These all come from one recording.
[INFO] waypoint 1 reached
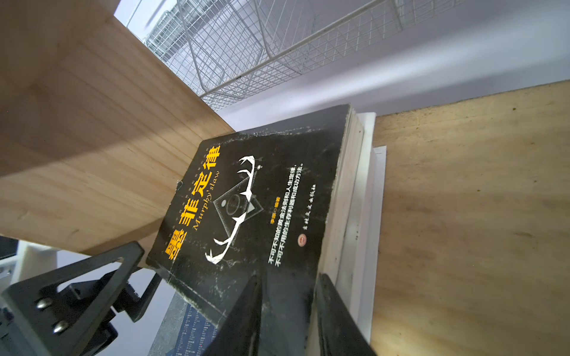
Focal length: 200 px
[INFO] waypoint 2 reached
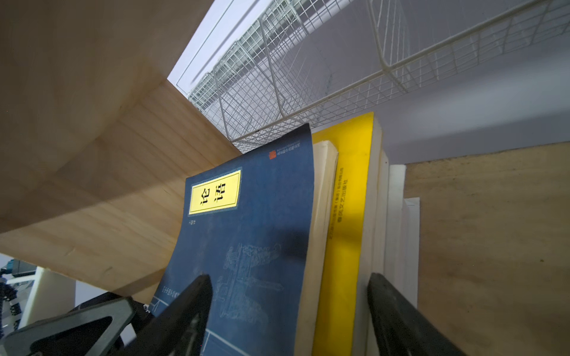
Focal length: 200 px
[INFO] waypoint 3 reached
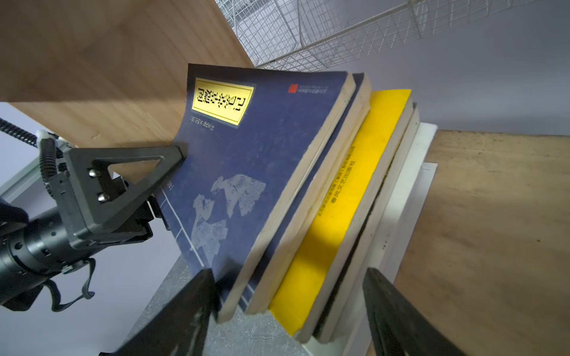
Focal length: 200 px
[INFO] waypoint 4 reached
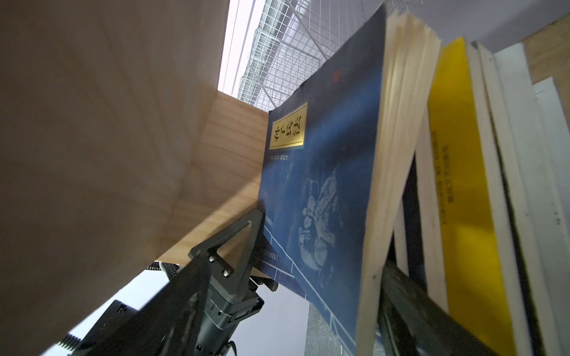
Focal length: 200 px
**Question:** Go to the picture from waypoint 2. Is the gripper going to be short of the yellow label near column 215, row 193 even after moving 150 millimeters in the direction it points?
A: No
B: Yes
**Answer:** A

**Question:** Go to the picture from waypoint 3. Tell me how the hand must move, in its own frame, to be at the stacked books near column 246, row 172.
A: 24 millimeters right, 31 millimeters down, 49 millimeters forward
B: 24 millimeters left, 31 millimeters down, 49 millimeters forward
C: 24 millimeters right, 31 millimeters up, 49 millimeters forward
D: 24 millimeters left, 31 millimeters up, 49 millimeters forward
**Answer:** D

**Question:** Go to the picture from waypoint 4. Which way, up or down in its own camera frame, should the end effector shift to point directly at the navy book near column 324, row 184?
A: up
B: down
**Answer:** A

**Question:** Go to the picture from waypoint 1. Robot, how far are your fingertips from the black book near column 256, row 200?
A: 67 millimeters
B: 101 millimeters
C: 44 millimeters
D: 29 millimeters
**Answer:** A

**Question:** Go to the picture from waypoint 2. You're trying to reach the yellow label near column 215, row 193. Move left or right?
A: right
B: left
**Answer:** B

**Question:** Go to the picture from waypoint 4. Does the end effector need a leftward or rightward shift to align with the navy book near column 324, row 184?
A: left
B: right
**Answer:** B

